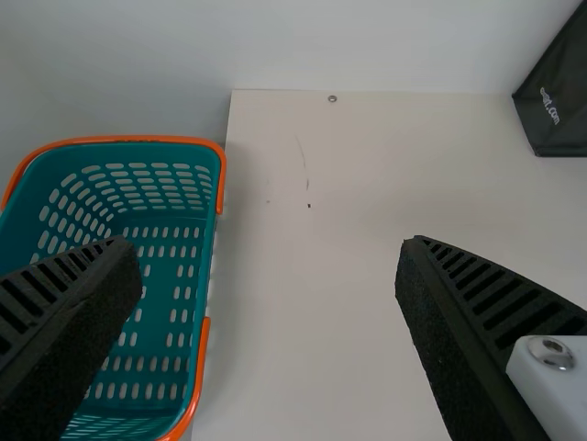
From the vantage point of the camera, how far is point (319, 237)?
0.480 m

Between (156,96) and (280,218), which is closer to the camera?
(280,218)

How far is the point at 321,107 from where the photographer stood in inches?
23.09

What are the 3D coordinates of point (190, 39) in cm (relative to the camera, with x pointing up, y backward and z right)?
(25.8, -52.6, -15.3)

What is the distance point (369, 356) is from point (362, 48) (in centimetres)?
43.3

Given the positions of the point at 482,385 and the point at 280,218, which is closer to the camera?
the point at 482,385

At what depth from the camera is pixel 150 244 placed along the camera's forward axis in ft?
2.036

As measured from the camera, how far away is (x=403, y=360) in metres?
0.410

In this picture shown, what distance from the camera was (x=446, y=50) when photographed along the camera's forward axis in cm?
54.1

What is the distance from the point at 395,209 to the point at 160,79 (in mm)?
429

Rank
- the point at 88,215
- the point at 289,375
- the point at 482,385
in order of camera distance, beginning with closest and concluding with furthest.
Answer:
the point at 482,385 < the point at 289,375 < the point at 88,215

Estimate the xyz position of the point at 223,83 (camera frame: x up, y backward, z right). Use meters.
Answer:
(0.218, -0.594, -0.117)

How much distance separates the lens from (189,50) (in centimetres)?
54.0

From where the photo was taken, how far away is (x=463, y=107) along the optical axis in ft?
1.944

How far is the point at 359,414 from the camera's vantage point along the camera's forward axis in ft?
1.259

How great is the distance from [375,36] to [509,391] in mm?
548

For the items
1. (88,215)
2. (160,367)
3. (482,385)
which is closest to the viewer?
(482,385)

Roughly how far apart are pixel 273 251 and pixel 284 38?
31.2 centimetres

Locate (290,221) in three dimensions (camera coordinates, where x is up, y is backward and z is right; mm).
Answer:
(-10, -491, -4)

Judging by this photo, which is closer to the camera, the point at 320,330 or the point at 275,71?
the point at 320,330

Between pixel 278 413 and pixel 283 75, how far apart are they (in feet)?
1.583

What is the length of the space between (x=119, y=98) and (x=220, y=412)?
20.87 inches

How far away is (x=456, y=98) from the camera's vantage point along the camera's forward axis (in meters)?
0.602
